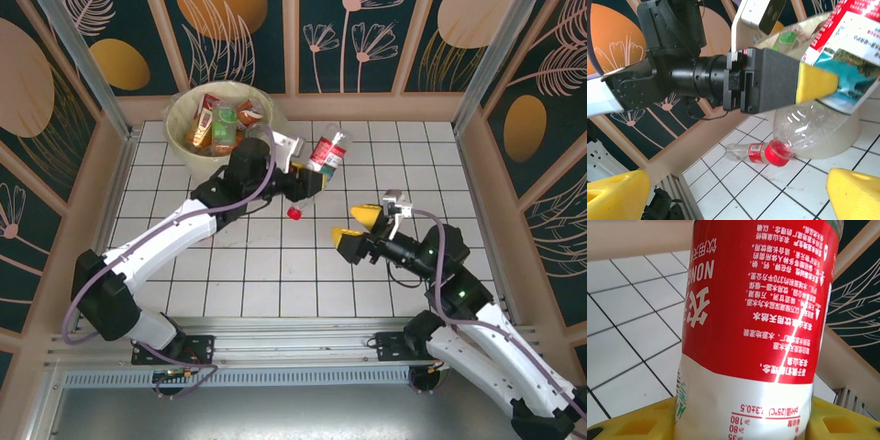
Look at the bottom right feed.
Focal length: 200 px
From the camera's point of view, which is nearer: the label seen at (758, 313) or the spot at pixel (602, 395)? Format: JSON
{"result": "label seen at (758, 313)"}
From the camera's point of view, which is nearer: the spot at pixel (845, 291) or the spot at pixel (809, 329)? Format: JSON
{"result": "spot at pixel (809, 329)"}
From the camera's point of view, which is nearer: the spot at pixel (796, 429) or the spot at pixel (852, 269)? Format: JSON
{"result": "spot at pixel (796, 429)"}
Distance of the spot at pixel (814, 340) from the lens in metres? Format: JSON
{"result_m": 0.063}
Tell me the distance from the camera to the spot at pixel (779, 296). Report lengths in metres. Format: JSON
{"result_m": 0.056}
